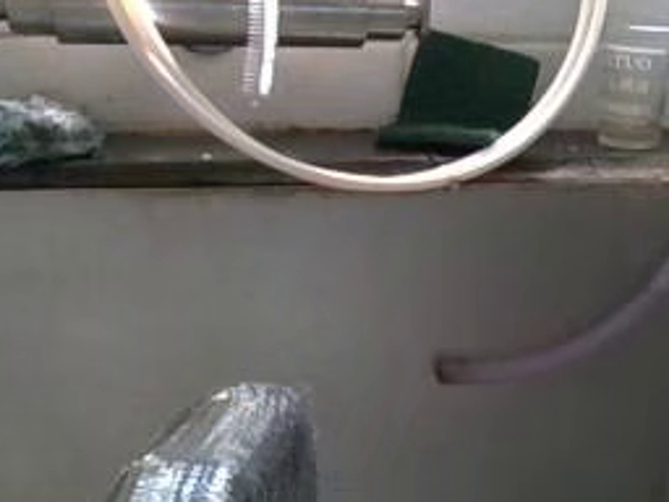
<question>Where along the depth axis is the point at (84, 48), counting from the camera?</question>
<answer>Roughly 49.7 cm from the viewpoint.</answer>
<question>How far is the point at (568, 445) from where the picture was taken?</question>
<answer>It's 54.9 cm away.</answer>
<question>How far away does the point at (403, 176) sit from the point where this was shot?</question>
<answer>The depth is 48.7 cm.</answer>
